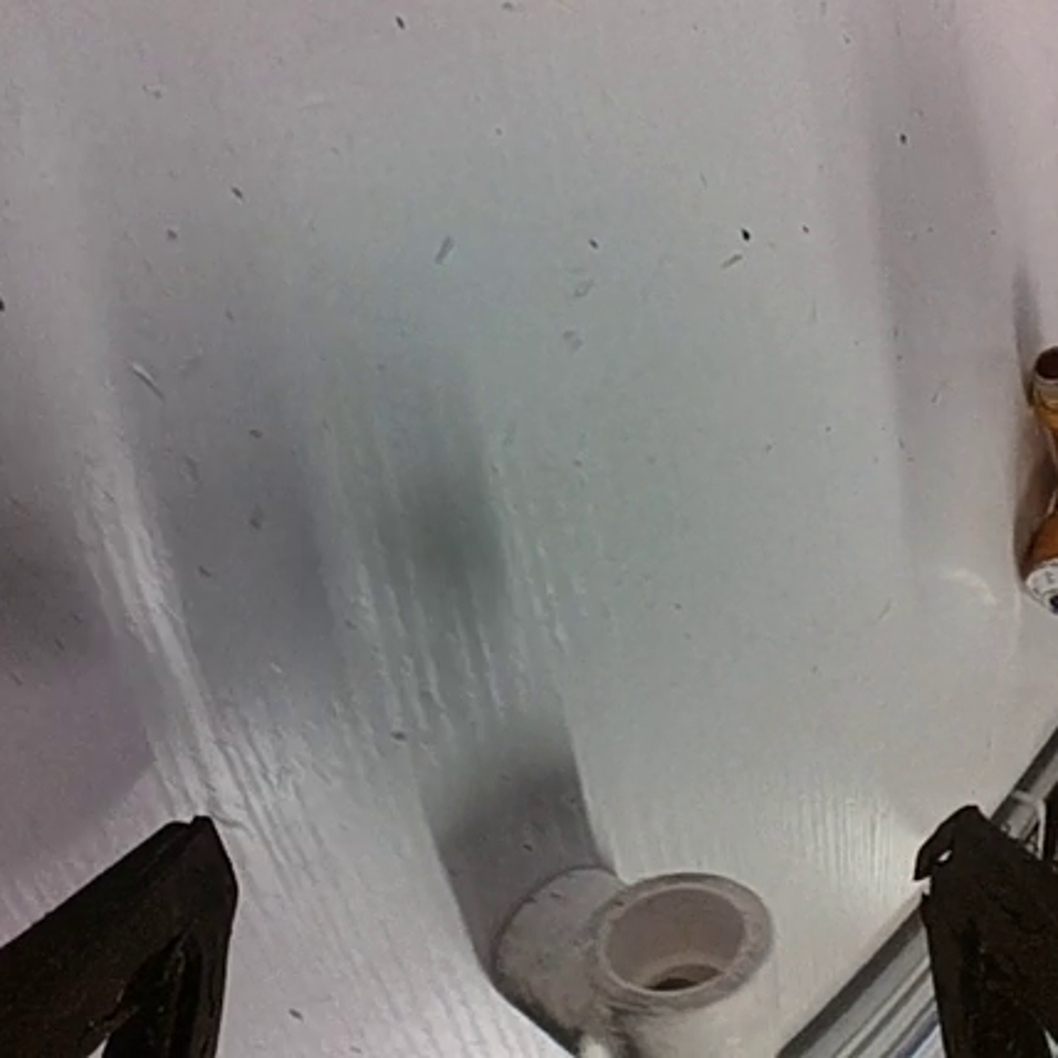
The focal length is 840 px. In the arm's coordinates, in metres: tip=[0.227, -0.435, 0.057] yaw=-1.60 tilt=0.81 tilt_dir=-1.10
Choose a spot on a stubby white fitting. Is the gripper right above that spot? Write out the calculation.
Stubby white fitting: at (648, 970)
Spot straight below the gripper: (371, 737)
Error right in the picture ≈ 0.029 m
Error up in the picture ≈ -0.043 m
Picture right, in the arm's axes = (cos(yaw), sin(yaw)) = (cos(-1.60), sin(-1.60)) = (-0.029, -1.000)
Picture up, in the arm's axes = (-sin(yaw), cos(yaw)) = (1.000, -0.029)
Move = error right × picture right + error up × picture up = 0.029 × (-0.029, -1.000) + (-0.043) × (1.000, -0.029) = (-0.044, -0.028) m
Target = tip + move = (0.227, -0.435) + (-0.044, -0.028) = (0.183, -0.463) m
Distance to move = √((-0.044)² + (-0.028)²) = 0.052 m
Lined up (within 0.02 m)? 0.052 ≥ 0.02, so no
